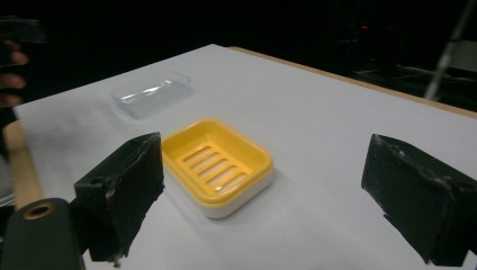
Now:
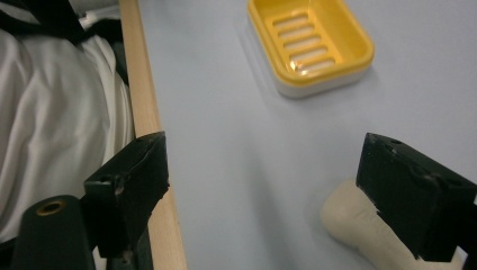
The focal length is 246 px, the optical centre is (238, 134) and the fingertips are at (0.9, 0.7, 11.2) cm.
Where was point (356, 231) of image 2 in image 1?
out of view
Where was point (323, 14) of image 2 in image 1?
[222, 142]
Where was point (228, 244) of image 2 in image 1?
out of view
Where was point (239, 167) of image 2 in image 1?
out of view
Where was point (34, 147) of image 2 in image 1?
out of view
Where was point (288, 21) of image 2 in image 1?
[196, 155]
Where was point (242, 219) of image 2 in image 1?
out of view
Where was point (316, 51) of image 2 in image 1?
[227, 170]
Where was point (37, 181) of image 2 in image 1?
out of view
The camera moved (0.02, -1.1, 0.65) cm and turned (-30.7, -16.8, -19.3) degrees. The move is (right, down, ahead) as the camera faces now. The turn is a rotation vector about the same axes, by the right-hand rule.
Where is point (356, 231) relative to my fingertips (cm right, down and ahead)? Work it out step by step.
In image 1: out of view, so can't triangulate
Depth by eye ≈ 16.8 cm
Right of the camera ≈ 8.2 cm
Down from the camera ≈ 6.7 cm
Offset = (right, down, depth) - fingertips = (8.2, 6.7, 16.8) - (0.9, 0.7, 11.2) = (7.3, 6.0, 5.6) cm
If I closed now, would that point be between the fingertips? no
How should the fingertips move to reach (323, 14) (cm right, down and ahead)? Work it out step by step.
In image 1: (222, 142)
Lens distortion: small
Without the rotation = (222, 142) rotated by (30.7, 16.8, 19.3) degrees = (322, 5)
Shift in y = 5 - 14 = -9 px, too small to triangulate
Depth by eye ≈ 27.0 cm
Right of the camera ≈ 9.5 cm
Down from the camera ≈ -13.4 cm
Offset = (right, down, depth) - fingertips = (9.5, -13.4, 27.0) - (0.9, 0.7, 11.2) = (8.6, -14.1, 15.8) cm
If I closed now, would that point be between the fingertips? no
